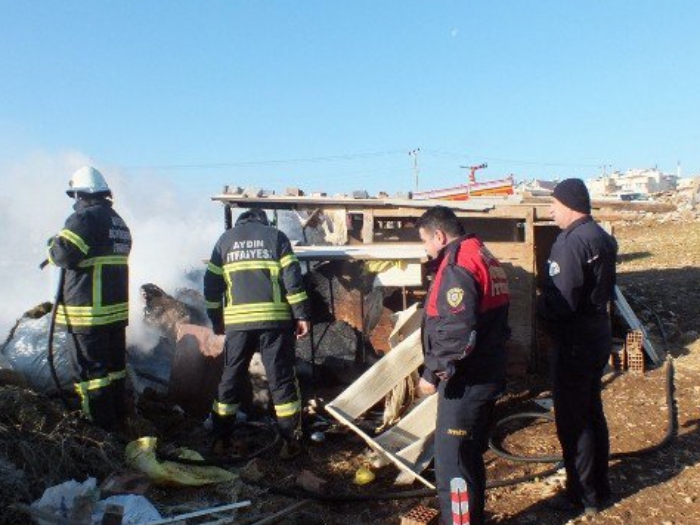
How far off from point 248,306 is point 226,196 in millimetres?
1714

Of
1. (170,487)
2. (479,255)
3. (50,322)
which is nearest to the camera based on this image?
(479,255)

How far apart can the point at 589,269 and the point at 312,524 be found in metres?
2.27

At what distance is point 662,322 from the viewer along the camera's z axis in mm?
8114

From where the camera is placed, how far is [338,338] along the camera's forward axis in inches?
236

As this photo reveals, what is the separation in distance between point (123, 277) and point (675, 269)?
10.8 metres

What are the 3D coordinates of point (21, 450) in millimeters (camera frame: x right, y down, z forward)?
(-2110, 1210, 3914)

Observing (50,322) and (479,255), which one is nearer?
(479,255)

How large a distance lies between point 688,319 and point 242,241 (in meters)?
6.47

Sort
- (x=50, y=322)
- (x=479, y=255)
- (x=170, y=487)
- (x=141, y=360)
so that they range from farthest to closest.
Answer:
1. (x=141, y=360)
2. (x=50, y=322)
3. (x=170, y=487)
4. (x=479, y=255)

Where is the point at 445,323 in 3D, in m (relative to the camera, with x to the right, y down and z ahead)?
(0.50, 0.32, 3.24)

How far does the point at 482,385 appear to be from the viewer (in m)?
3.30

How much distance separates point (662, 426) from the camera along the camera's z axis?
502 centimetres

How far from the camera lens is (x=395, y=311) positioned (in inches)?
247

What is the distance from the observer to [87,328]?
15.3 ft

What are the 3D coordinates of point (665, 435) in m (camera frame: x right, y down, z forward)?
(2.43, 1.34, 4.75)

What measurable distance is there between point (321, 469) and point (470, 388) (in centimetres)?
176

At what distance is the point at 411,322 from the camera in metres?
5.46

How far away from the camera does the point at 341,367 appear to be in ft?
19.3

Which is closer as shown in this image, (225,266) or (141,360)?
(225,266)

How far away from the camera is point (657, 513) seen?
12.2ft

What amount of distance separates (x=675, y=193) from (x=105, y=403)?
4380 centimetres

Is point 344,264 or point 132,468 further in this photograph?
point 344,264
